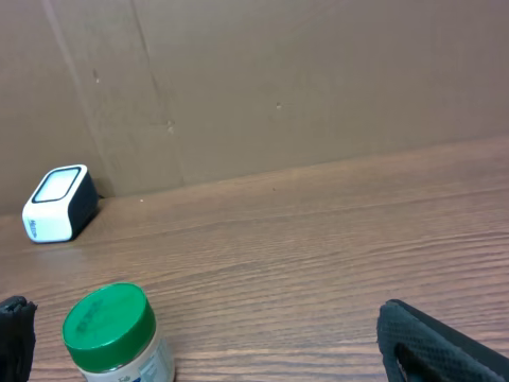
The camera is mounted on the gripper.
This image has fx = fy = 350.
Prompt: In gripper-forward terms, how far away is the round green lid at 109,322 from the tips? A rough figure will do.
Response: Around 12 cm.

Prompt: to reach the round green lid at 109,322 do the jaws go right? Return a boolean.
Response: False

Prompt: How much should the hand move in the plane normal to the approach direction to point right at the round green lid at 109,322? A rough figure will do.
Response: 8 cm left, 12 cm down.

